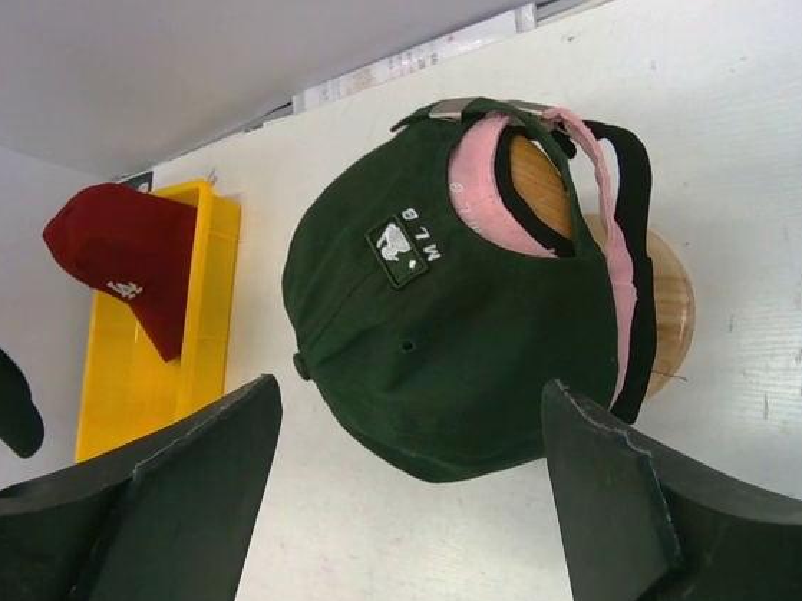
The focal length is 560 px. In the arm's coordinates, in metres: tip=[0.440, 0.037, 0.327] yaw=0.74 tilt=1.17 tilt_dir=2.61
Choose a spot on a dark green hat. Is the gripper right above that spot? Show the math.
Dark green hat: at (435, 333)
Where the gripper would land: (671, 421)
Gap right in the image ≈ -0.037 m
Gap up in the image ≈ 0.029 m
Image right, in the arm's axes = (cos(yaw), sin(yaw)) = (cos(0.74), sin(0.74)) = (0.738, 0.674)
Image up, in the arm's axes = (-sin(yaw), cos(yaw)) = (-0.674, 0.738)
Move = gap right × image right + gap up × image up = -0.037 × (0.738, 0.674) + 0.029 × (-0.674, 0.738) = (-0.047, -0.004) m
Target = tip + move = (0.440, 0.037) + (-0.047, -0.004) = (0.393, 0.033) m
Length of the move = √((-0.047)² + (-0.004)²) = 0.047 m
Lined up (within 0.02 m)? 0.047 ≥ 0.02, so no
